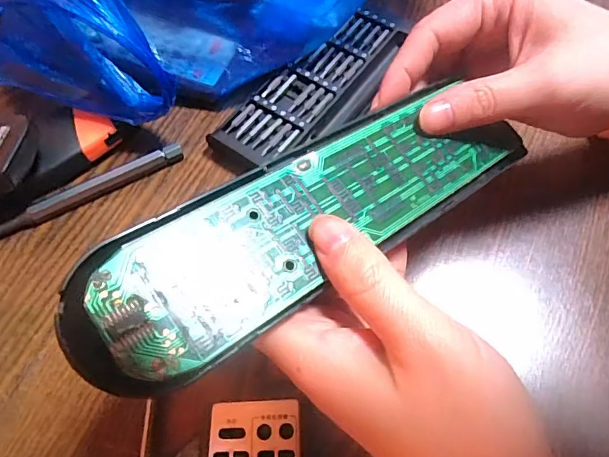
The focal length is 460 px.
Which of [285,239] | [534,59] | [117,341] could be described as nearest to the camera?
[117,341]

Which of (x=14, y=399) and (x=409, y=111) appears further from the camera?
(x=14, y=399)

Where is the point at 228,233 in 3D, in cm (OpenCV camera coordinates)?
(-2.4, 0.2, 14.2)

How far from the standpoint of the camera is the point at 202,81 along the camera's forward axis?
0.953 feet

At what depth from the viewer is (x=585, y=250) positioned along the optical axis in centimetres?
25.1

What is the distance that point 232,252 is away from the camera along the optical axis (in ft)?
0.460

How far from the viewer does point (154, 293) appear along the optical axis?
12.8 cm

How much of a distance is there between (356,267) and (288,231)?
2.7 cm

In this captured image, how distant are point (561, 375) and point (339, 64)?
22.2cm

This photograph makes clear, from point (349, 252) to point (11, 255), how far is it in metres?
0.209

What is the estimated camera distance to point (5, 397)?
219 millimetres

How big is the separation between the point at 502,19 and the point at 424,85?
0.129 ft

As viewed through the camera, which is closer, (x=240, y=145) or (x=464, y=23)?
(x=464, y=23)

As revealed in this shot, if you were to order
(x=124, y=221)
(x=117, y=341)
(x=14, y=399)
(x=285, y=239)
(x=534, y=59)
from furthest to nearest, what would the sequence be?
(x=124, y=221), (x=14, y=399), (x=534, y=59), (x=285, y=239), (x=117, y=341)

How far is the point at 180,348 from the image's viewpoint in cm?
12.4

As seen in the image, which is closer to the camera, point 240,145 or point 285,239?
point 285,239

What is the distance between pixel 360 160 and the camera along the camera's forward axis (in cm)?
17.1

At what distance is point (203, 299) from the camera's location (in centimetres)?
13.2

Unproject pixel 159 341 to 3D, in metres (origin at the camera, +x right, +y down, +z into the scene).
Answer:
(-0.039, 0.030, 0.123)

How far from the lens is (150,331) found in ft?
0.403

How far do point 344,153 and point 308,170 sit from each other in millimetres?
17

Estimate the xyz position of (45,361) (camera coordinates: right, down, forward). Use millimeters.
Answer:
(-128, 66, 228)

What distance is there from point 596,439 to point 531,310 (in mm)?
63
